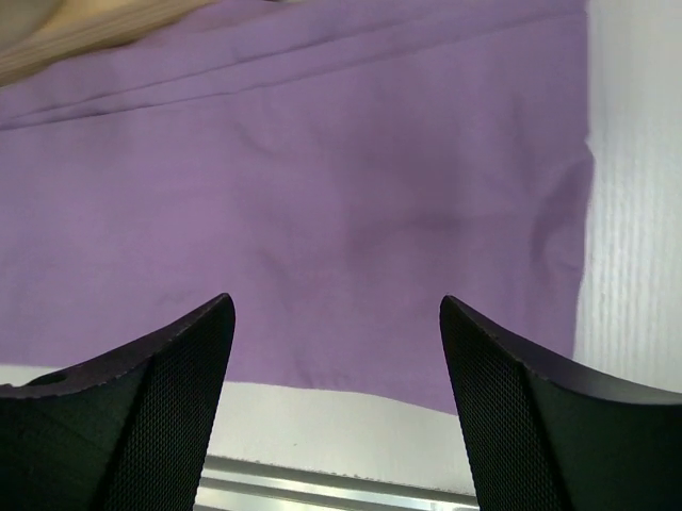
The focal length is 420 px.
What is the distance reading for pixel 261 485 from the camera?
0.34 metres

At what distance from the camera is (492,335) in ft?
0.34

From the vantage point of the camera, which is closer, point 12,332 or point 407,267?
point 407,267

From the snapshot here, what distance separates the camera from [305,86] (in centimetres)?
23.7

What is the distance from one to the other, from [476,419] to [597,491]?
1.87 inches

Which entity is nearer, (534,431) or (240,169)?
(534,431)

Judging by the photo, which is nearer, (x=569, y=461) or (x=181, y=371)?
(x=569, y=461)

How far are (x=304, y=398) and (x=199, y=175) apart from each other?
17.6cm

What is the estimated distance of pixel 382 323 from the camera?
0.27m

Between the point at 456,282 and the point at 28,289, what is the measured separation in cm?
34.4

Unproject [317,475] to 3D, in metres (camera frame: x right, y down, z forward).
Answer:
(-0.020, 0.170, 0.319)

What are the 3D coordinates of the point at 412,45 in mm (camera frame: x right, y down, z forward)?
(38, -113, 222)

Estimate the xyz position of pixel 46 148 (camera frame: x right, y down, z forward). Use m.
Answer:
(-0.220, -0.079, 0.306)

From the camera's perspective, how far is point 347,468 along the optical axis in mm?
310

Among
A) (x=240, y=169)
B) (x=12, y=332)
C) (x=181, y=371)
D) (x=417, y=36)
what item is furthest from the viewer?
(x=12, y=332)

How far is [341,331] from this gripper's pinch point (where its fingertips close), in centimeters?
13.3

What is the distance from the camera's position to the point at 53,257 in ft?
1.08

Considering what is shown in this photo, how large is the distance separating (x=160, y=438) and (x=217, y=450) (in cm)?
29.3

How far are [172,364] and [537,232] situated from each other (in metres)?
0.20

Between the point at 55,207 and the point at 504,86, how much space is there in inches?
12.83

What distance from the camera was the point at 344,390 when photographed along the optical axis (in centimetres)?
28.9

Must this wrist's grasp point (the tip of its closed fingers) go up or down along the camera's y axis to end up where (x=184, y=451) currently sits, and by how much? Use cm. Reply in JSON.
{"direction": "down", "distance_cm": 3.1}

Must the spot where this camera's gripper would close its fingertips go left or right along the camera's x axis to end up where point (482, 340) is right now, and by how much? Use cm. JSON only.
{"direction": "right", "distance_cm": 3.8}

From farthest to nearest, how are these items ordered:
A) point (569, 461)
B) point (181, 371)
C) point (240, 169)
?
point (240, 169) > point (181, 371) > point (569, 461)

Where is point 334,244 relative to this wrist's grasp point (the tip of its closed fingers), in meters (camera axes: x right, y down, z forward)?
(-0.003, -0.025, 0.114)

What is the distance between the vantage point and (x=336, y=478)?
0.32 metres

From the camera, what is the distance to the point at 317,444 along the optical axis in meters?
0.31
